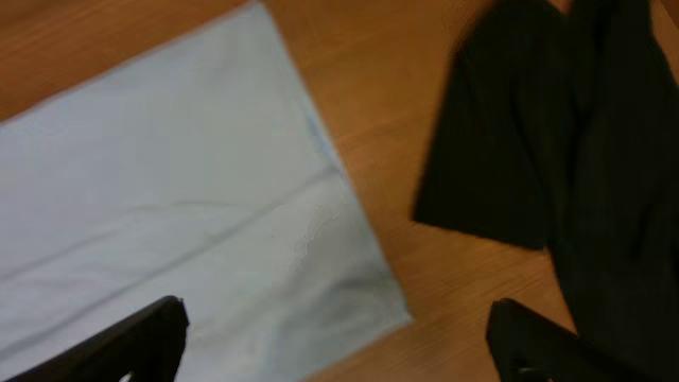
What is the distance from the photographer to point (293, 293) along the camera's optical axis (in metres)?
0.32

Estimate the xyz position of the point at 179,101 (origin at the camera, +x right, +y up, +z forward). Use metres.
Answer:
(-0.154, 0.087, 0.337)

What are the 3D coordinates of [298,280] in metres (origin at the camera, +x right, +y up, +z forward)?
(-0.036, -0.086, 0.324)

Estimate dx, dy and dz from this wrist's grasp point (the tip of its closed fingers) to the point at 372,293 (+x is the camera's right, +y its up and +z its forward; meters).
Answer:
(0.035, -0.063, 0.230)

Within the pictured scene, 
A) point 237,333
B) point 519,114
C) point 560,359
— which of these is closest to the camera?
point 560,359

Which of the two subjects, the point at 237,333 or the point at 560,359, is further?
the point at 237,333

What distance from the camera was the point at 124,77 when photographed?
0.34 metres

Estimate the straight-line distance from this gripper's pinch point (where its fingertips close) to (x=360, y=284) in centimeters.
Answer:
23.8

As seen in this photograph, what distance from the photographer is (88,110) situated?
33.4cm

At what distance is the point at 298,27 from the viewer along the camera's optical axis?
1.141 feet

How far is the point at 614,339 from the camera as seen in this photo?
324 millimetres

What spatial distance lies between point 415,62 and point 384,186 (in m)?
0.13

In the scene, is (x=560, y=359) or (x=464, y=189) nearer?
(x=560, y=359)

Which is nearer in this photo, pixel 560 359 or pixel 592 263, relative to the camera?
pixel 560 359

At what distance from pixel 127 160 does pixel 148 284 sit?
0.12 metres

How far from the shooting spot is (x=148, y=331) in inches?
2.99

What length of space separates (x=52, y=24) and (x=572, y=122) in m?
0.53

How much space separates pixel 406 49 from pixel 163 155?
263 mm

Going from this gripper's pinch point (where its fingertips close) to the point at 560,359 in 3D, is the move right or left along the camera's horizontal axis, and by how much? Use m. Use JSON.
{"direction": "right", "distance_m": 0.043}

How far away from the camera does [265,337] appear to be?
0.32 metres

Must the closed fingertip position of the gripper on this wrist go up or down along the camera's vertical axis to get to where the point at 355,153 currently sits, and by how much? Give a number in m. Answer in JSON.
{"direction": "up", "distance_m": 0.070}

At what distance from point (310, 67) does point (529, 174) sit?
242 mm

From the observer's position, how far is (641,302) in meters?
0.33

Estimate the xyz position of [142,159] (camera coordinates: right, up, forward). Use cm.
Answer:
(-18.7, 2.9, 33.1)

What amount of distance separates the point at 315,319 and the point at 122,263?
18.9 cm

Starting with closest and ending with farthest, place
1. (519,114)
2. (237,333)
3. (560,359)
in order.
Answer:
1. (560,359)
2. (237,333)
3. (519,114)

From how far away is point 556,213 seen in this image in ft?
1.09
